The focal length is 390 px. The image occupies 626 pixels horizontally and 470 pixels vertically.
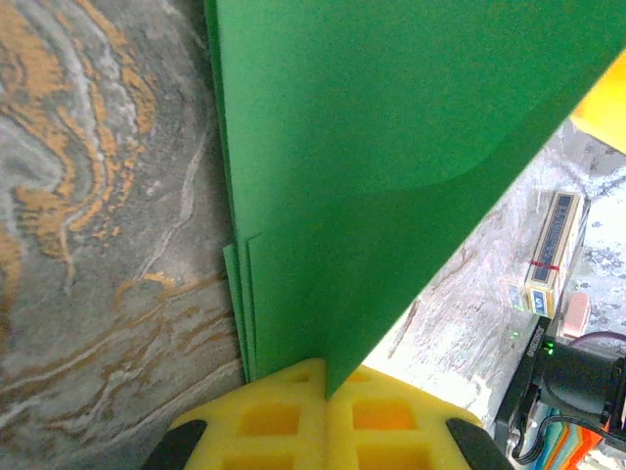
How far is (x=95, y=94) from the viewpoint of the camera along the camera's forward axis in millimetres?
48

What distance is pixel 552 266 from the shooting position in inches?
11.35

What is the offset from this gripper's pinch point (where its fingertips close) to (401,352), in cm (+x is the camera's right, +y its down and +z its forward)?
(2.9, 0.7, 4.4)

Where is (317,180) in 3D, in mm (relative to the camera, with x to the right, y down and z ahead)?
(0, -11, 76)

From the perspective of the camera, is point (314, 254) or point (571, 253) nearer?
point (314, 254)

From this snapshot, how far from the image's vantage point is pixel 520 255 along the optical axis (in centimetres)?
26.2

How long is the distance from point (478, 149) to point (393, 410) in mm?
54

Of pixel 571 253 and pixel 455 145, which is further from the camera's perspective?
pixel 571 253

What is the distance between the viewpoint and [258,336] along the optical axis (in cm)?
7.5

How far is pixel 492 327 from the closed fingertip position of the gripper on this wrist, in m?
0.183

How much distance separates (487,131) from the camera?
78 mm

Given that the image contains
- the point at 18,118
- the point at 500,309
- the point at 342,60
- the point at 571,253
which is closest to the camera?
the point at 18,118

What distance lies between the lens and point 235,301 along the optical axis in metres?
0.071

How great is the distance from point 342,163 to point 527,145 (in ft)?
0.118

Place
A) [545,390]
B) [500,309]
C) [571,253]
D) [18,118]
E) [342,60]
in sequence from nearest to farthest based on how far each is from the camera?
[18,118] → [342,60] → [500,309] → [571,253] → [545,390]

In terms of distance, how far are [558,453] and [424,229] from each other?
456 millimetres

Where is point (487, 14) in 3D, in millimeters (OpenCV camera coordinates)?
(33, -43, 74)

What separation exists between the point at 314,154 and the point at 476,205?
0.110ft

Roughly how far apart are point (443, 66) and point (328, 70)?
24mm

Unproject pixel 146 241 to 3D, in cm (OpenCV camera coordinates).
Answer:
(-2.5, 0.1, 5.7)

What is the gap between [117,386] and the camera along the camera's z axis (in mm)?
57

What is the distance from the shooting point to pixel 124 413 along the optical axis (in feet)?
0.194

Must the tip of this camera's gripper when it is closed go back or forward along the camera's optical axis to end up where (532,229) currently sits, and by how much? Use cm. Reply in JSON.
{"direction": "forward", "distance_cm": 18.2}

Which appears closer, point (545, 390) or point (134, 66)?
point (134, 66)

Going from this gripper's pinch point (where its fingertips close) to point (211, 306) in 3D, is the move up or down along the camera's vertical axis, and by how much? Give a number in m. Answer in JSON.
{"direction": "up", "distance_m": 0.022}

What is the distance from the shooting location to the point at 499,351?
0.884 feet
